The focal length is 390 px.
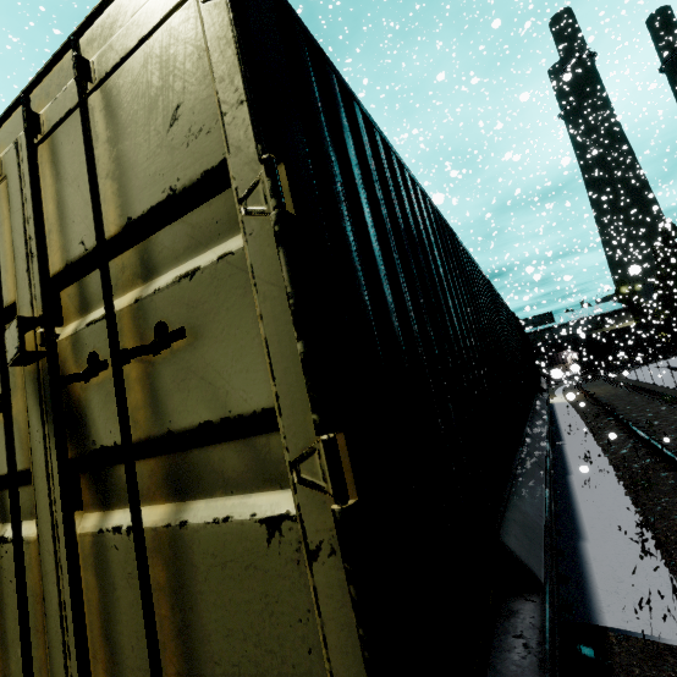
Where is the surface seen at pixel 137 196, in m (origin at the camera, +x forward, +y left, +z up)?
(1.30, 0.68, 0.48)

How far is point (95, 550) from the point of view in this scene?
1313 millimetres

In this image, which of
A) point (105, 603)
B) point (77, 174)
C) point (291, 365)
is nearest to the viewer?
point (291, 365)

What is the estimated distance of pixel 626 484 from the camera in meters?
7.50

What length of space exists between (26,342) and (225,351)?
3.57 ft

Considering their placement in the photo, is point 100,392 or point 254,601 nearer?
point 254,601

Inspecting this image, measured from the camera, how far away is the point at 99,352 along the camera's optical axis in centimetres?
136

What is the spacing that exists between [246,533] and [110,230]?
1.11m

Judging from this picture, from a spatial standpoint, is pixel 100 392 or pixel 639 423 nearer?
pixel 100 392

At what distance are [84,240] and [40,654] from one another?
5.14 feet

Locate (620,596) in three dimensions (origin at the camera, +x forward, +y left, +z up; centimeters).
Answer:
(410, -291, -268)

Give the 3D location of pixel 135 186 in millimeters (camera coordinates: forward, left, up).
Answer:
(1306, 688, 512)

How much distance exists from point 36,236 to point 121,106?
1.94ft

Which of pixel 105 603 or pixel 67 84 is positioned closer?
pixel 105 603

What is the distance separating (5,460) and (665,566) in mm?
6389

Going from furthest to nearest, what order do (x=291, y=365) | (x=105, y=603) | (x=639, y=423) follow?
(x=639, y=423)
(x=105, y=603)
(x=291, y=365)

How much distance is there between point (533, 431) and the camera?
518 cm

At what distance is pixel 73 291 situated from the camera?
59.2 inches

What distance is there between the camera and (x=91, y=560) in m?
1.32

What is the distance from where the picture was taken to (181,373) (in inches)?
45.6

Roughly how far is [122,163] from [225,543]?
1279 millimetres

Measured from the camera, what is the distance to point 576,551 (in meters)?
5.09

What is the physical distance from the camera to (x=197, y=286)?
3.76 feet
